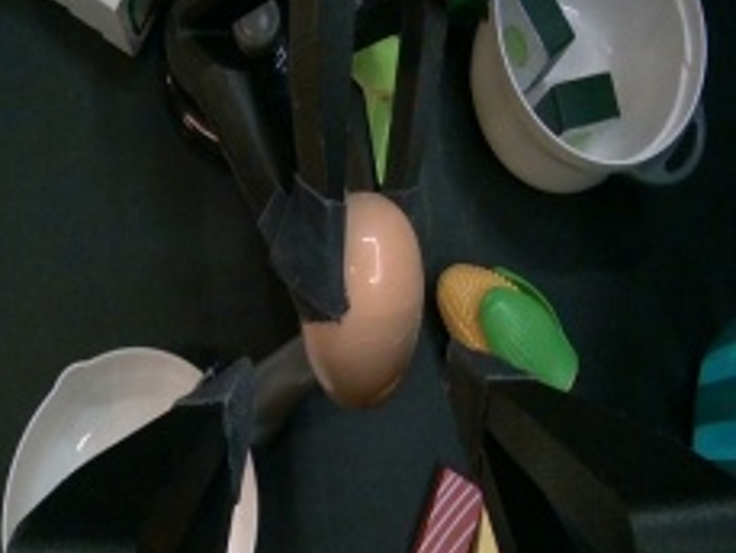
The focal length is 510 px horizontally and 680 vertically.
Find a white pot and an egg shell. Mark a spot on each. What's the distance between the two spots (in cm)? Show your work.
White pot: pixel (670, 49), depth ≈ 30.3 cm
Egg shell: pixel (371, 297), depth ≈ 15.0 cm
Gap in the image plane ≈ 22.7 cm
Depth gap = 30.3 − 15.0 = 15.3 cm
Straight-line distance = √(gap in the image plane² + depth gap²) = √(22.7² + 15.3²) = 27.4 cm
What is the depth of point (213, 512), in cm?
11.6
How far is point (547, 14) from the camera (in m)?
0.300
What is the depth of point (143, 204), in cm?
29.4
